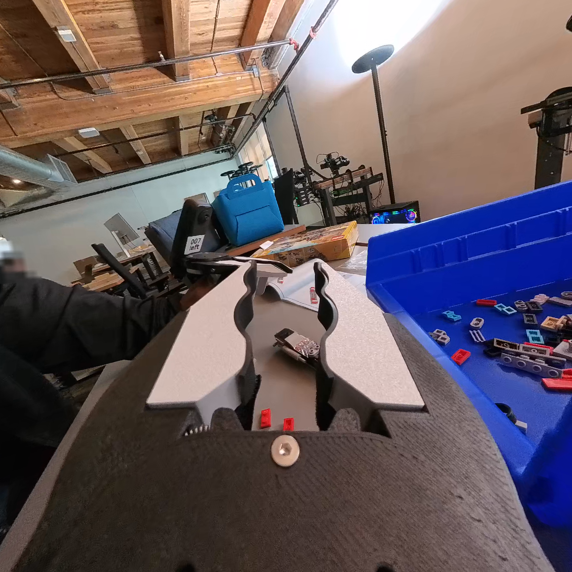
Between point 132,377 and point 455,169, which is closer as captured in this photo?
point 132,377

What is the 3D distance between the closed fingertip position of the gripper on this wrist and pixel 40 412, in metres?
0.370

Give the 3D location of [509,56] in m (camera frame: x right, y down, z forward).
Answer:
(1.642, -1.681, 1.760)

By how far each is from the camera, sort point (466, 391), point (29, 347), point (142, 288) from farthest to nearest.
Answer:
point (142, 288)
point (29, 347)
point (466, 391)

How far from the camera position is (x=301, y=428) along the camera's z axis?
19.1 centimetres

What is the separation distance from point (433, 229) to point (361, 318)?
0.212 meters

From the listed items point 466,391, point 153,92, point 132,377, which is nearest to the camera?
point 132,377

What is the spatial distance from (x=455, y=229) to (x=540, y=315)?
0.108 metres

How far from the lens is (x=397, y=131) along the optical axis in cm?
274.8

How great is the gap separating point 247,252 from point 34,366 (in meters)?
1.035

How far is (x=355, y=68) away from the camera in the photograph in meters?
2.435

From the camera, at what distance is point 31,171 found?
3791 mm

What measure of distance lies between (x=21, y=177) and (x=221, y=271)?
5.643 metres

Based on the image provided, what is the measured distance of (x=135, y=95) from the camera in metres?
3.737

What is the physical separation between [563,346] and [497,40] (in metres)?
2.818

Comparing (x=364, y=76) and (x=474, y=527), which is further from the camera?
(x=364, y=76)

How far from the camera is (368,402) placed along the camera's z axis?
64 mm

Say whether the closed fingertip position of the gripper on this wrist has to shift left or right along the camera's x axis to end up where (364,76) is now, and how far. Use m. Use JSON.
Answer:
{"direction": "right", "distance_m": 0.933}

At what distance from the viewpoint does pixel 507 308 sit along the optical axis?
23.6 centimetres

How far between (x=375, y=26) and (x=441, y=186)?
180.1cm

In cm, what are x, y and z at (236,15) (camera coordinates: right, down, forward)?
(-70.5, -384.7, 341.1)

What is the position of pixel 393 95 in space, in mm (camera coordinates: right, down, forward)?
(1181, -2088, 2631)

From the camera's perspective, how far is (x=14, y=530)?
183 mm

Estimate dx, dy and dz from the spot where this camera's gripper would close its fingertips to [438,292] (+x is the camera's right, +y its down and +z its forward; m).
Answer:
(0.172, 0.022, 0.114)

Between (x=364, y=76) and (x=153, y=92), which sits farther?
(x=153, y=92)

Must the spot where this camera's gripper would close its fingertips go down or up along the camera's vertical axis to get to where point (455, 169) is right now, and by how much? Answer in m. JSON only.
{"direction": "up", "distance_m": 1.141}

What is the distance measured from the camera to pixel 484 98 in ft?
6.490
